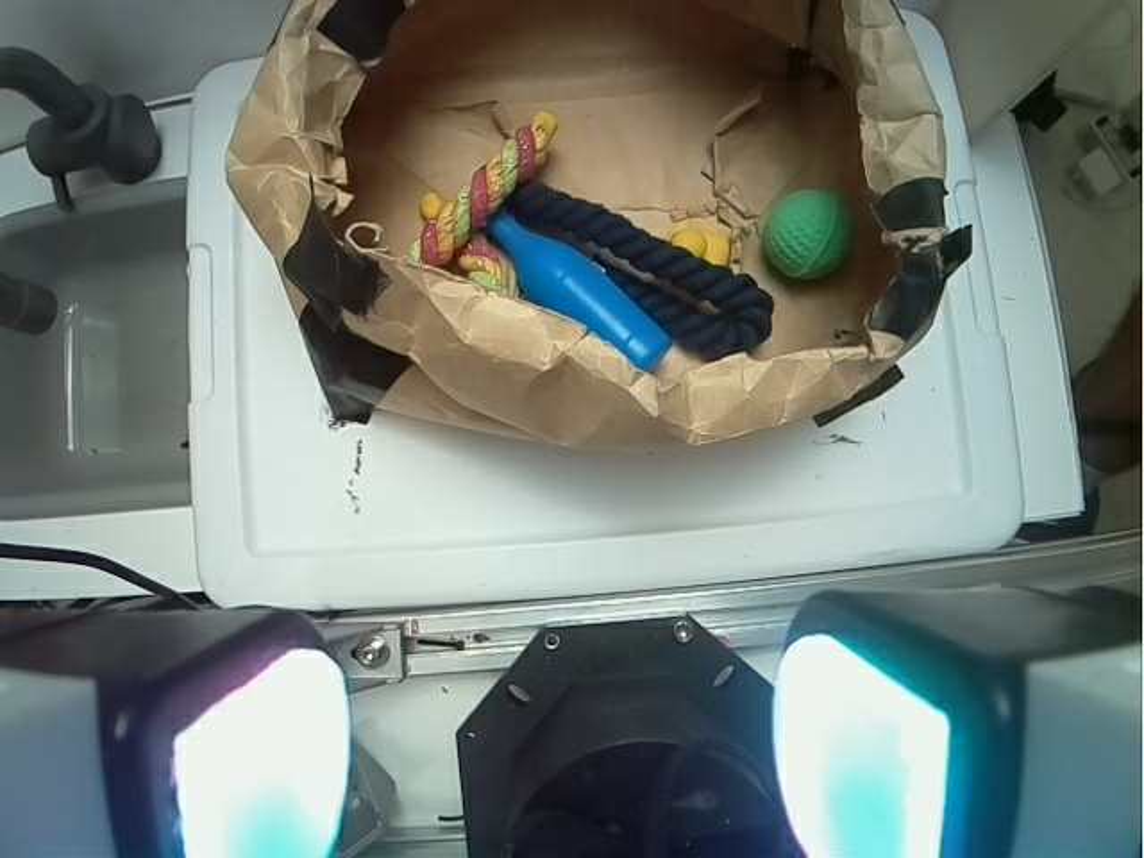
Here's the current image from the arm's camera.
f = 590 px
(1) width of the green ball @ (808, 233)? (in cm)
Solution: 3.9
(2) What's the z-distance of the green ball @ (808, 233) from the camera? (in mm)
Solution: 262
